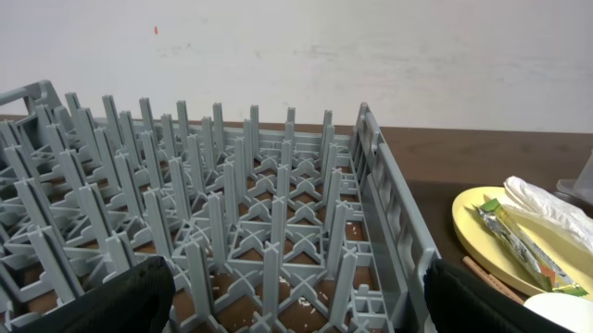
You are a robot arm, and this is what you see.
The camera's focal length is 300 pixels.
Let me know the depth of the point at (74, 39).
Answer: Approx. 519 mm.
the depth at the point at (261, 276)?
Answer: Approx. 281 mm.
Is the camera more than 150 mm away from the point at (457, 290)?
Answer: No.
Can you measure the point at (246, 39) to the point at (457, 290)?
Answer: Approx. 544 mm.
